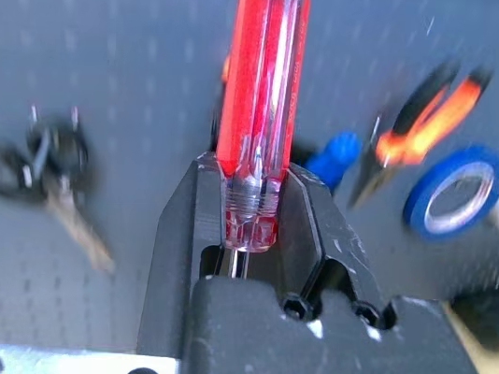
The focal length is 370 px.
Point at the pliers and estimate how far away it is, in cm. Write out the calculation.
Pixel: (433, 122)
Endpoints: (397, 117), (431, 148)
Span in the image = sqrt((431 - 397)^2 + (148 - 117)^2) = 46 px
Real span: about 3.8 cm
Distance from the camera = focal length * real span / span in the image = 370 * 3.8 / 46 = 30.6 cm
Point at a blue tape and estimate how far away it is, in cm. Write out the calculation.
Pixel: (416, 214)
Endpoints: (417, 232), (496, 153)
Span in the image = sqrt((496 - 417)^2 + (232 - 153)^2) = 112 px
Real span: about 10.9 cm
Distance from the camera = focal length * real span / span in the image = 370 * 10.9 / 112 = 36.0 cm
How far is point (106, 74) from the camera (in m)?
0.237
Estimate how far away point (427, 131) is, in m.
0.295
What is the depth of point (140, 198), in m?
0.290
